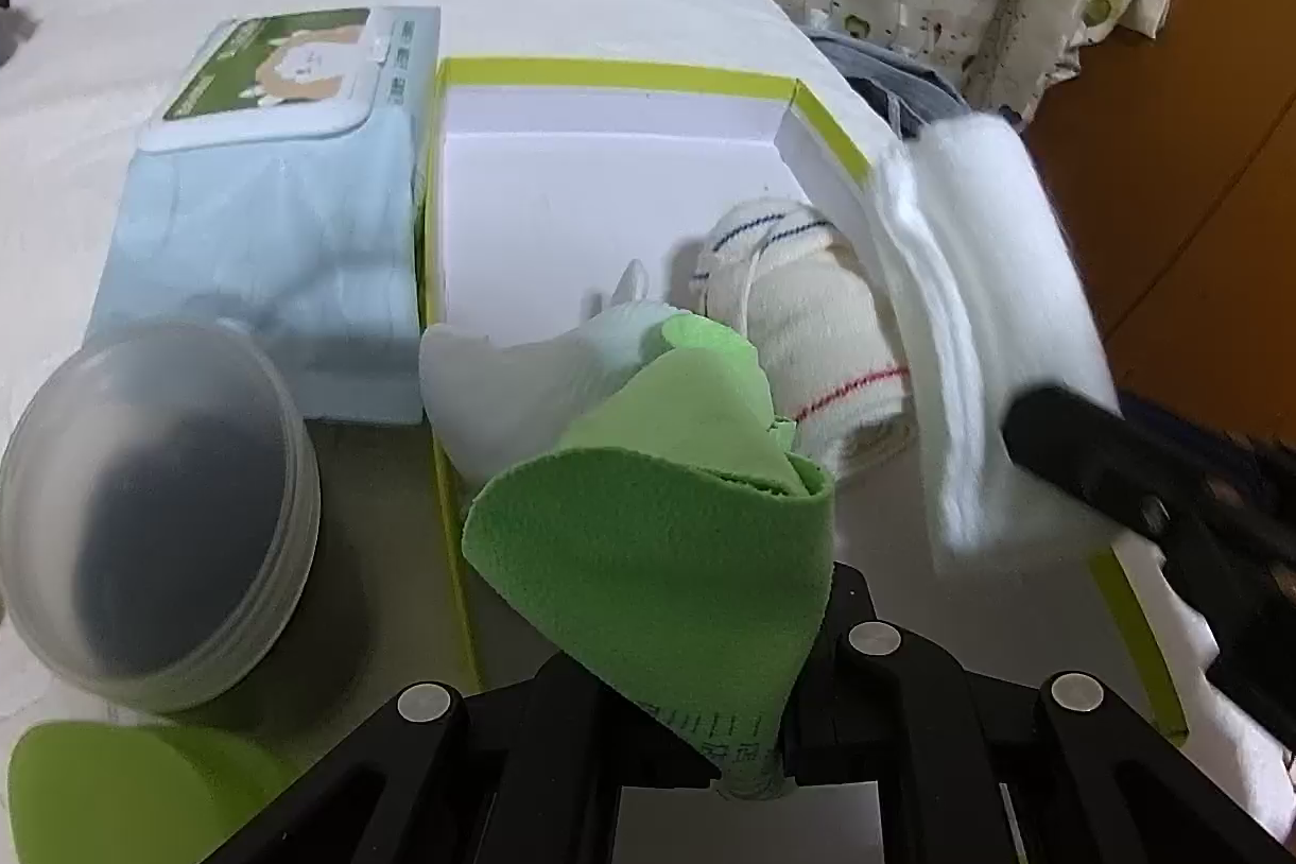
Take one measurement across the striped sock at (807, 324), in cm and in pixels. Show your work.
Physical span ≈ 7.6 cm
Endpoints: (726, 213), (897, 449)
Span in the image = √((897 - 726)² + (449 - 213)²) = 291 px
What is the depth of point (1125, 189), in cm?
81.4
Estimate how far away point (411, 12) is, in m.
0.182
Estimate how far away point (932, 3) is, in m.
0.768
